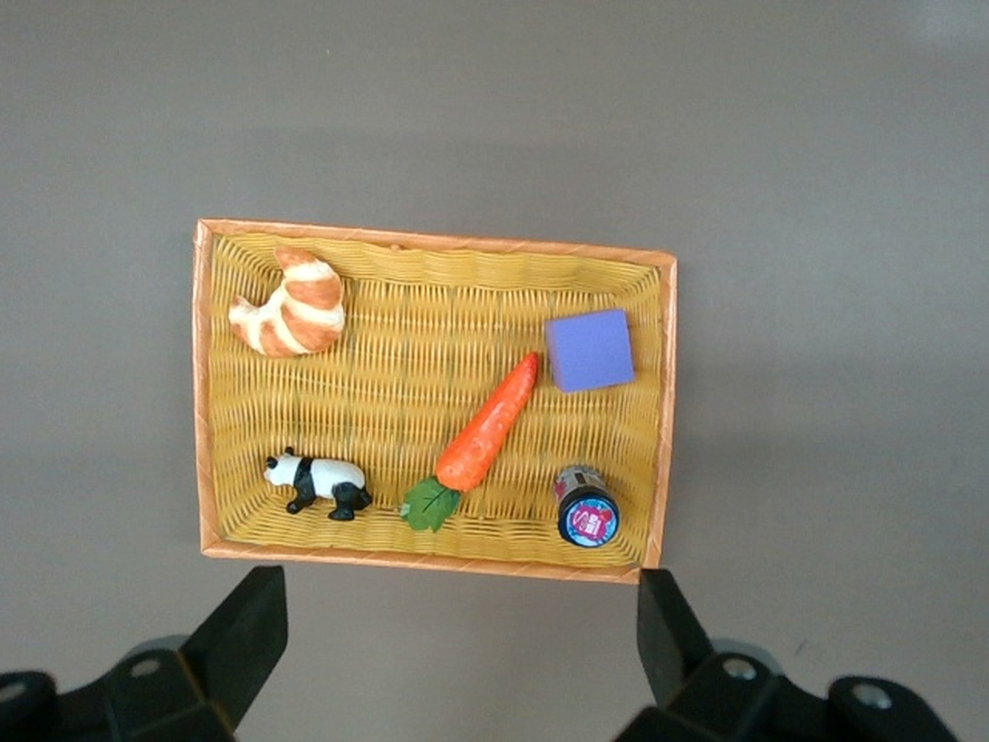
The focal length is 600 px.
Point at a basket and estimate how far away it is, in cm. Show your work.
Position in the image: (444, 309)
Edge pixels: (194, 386), (671, 417)
Span in the image = √((671 − 194)² + (417 − 386)²) = 478 px
True span ≈ 39.7 cm
Distance from the camera = focal length × true span ÷ span in the image = 600 × 39.7 ÷ 478 = 49.8 cm
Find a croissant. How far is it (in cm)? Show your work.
Position in the image: (300, 320)
Edge pixels: (258, 352), (329, 266)
Span in the image = √((329 − 258)² + (352 − 266)²) = 112 px
True span ≈ 9.6 cm
Distance from the camera = focal length × true span ÷ span in the image = 600 × 9.6 ÷ 112 = 51.4 cm
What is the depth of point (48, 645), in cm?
57.9
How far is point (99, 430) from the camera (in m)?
0.560
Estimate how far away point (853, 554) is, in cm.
58.2
